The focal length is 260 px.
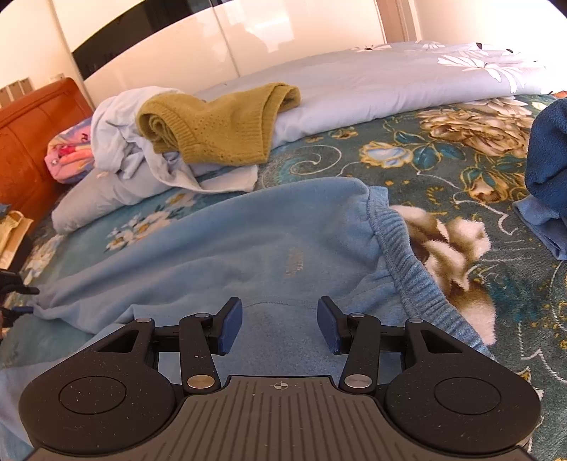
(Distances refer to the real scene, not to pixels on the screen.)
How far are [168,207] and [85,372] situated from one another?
40.2cm

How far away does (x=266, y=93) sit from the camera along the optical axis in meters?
0.403

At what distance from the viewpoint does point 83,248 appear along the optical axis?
44.4cm

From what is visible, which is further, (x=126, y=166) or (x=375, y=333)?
(x=126, y=166)

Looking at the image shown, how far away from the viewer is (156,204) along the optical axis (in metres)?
0.446

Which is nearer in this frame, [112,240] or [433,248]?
[433,248]

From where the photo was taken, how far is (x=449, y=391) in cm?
4.7

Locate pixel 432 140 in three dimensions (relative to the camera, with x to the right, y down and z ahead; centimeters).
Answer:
(21.4, -14.4, 31.0)

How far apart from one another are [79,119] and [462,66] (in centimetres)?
179.6

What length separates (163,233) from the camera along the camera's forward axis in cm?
27.8

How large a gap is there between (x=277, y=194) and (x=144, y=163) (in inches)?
14.16

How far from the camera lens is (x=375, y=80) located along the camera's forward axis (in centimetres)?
42.3

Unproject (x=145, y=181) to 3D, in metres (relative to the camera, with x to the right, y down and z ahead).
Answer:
(-0.257, -0.118, 0.450)

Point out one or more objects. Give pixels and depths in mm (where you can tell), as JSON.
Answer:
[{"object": "waistband", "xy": [407, 269]}, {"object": "bed", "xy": [478, 166], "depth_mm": 244}]

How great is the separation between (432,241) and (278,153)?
11.40 inches

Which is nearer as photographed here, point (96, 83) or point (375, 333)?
point (375, 333)

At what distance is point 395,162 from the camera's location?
0.978ft

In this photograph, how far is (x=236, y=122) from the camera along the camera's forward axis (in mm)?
412
